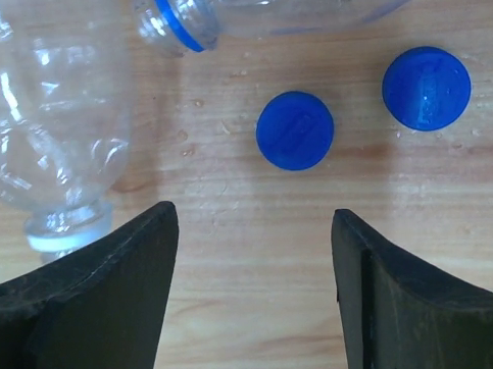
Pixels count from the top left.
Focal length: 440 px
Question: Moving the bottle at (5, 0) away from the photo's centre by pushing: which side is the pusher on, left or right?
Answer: right

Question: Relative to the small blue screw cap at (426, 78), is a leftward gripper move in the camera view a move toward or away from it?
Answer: away from

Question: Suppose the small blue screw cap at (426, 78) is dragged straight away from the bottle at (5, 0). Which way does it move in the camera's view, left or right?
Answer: right

